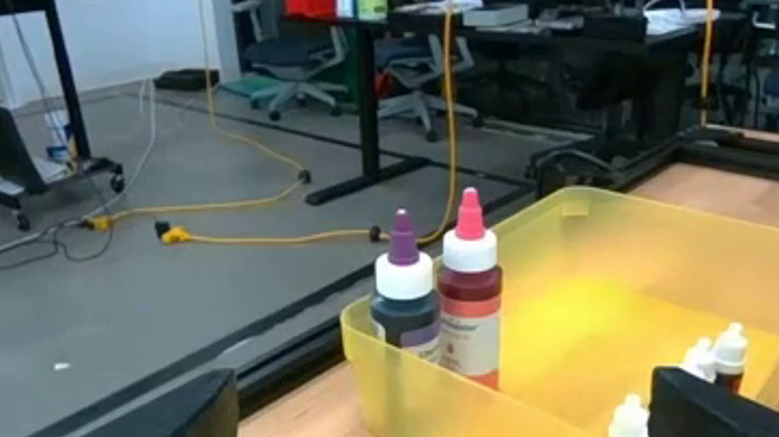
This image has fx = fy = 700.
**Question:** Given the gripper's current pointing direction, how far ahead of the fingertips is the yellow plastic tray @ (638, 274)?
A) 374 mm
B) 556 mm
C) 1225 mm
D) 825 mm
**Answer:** A

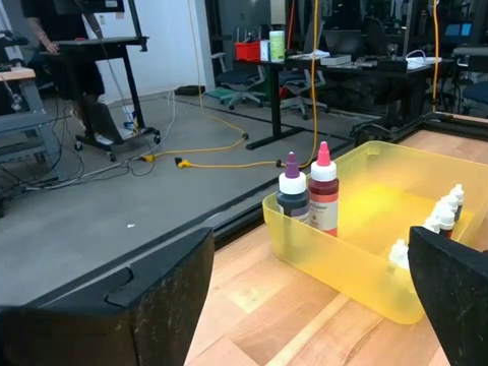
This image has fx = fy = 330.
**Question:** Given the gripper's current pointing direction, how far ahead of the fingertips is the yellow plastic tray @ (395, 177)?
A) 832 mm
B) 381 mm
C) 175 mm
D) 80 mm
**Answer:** B

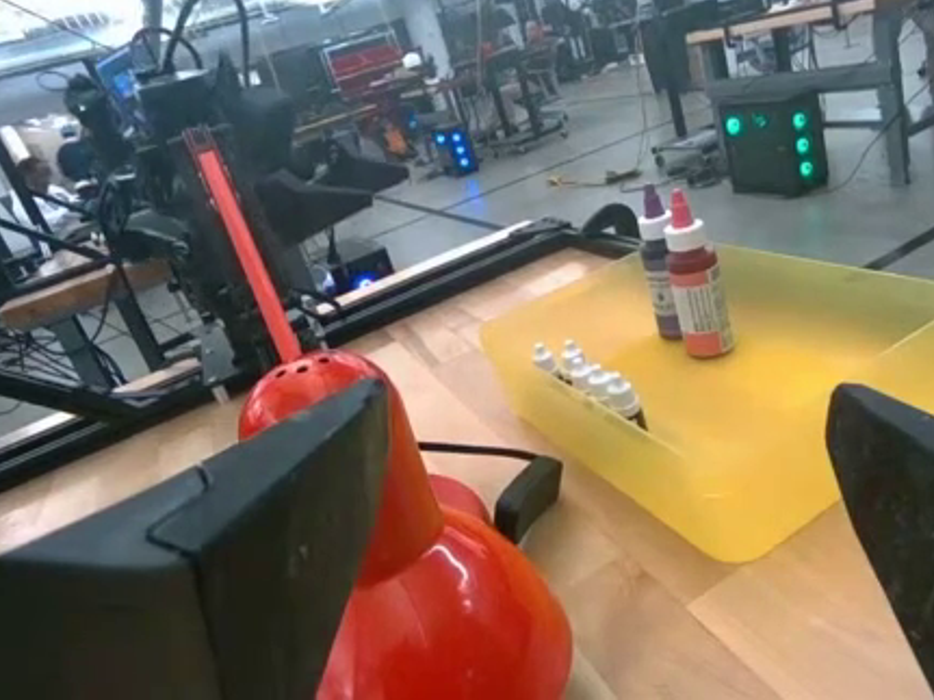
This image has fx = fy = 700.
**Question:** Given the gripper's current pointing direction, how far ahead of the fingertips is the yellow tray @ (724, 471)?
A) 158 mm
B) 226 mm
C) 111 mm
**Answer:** A

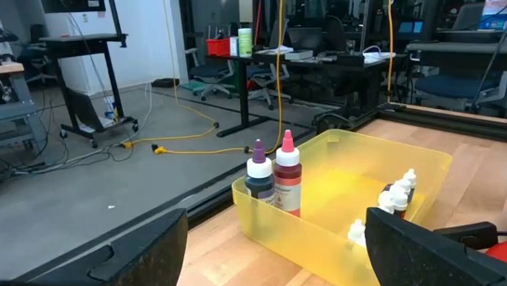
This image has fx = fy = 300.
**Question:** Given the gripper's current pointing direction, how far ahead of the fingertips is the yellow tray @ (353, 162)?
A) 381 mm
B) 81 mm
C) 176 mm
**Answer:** A

